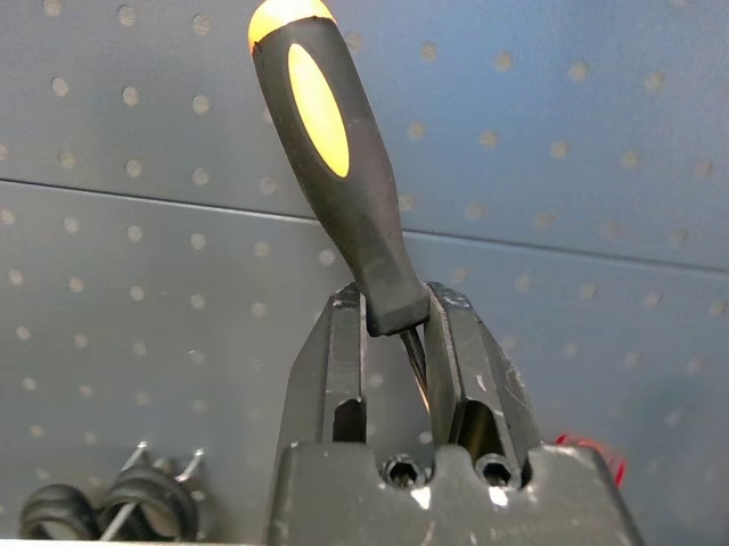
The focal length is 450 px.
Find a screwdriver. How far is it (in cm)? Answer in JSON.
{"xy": [317, 102], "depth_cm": 9.7}
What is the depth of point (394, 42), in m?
0.144
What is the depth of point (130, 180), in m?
0.162
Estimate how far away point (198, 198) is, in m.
0.162
